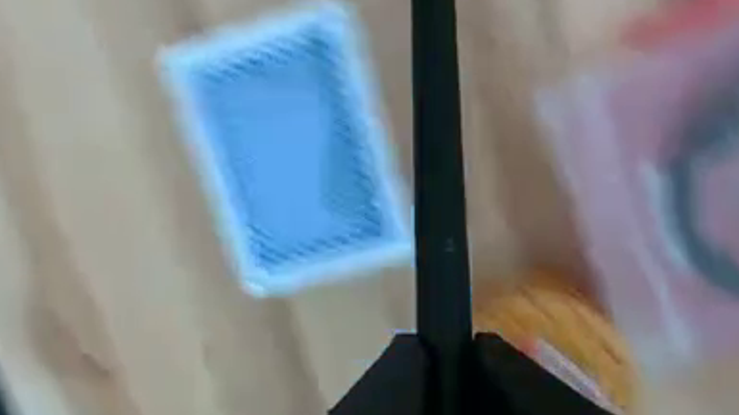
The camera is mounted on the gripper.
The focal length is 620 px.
Is the gap between the camera and the surface at column 622, row 327 smaller than 10 centimetres? Write 1 for yes and 0 for no.

0

How far from the camera would you say the surface at column 359, row 285 is, in cm?

24.4 centimetres

How far does the surface at column 367, row 339 lie from the point of view of this shot, in cm?

24.8 centimetres

Let me know the depth of the surface at column 64, row 91. Answer in cm.

24.6 centimetres

Pick the nearer of the surface at column 492, row 358 and the surface at column 77, row 289.

the surface at column 492, row 358

Give the depth of the surface at column 125, row 195 relative to the camera. Answer in cm.

25.1 centimetres

